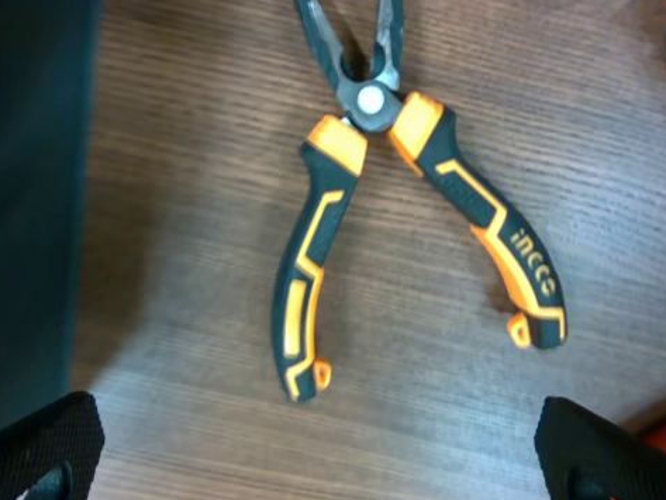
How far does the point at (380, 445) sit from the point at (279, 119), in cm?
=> Approximately 14.1 cm.
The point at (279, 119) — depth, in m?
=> Maybe 0.158 m.
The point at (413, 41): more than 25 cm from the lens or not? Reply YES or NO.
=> NO
